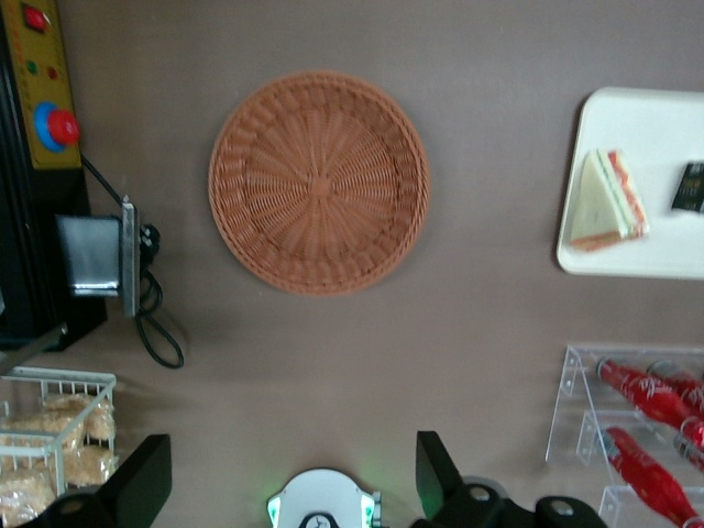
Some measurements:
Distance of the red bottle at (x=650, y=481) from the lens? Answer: The red bottle at (x=650, y=481) sits about 54.5 centimetres away.
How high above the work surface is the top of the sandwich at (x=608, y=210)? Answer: It reaches 9.7 centimetres.
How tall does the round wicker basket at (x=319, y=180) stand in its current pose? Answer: I'd say 5.3 centimetres.
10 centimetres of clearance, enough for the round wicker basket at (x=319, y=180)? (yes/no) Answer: No.
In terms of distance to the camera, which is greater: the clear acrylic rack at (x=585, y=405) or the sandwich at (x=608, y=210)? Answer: The clear acrylic rack, I'd say.
